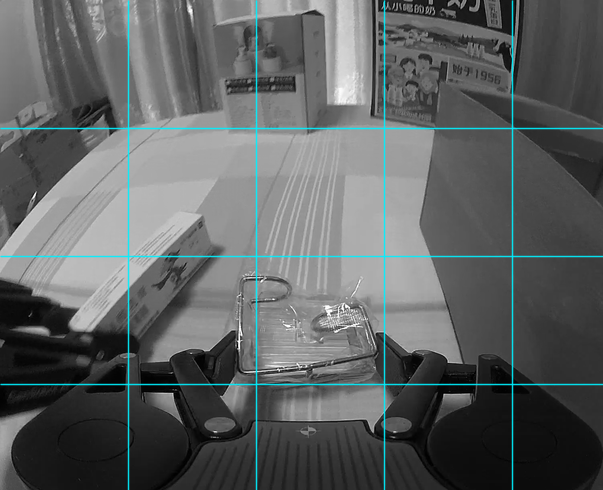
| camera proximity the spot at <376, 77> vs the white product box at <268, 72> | The white product box at <268, 72> |
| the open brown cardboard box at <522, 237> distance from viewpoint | 0.096 metres |
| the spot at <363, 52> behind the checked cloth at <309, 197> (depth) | 0.744 metres |
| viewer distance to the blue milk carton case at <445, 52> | 0.332 metres |
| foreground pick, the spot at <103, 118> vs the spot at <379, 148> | The spot at <379, 148> |
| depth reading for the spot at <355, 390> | 0.144 metres |
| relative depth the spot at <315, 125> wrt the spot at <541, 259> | 0.349 metres |
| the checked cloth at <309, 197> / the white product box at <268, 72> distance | 0.206 metres |
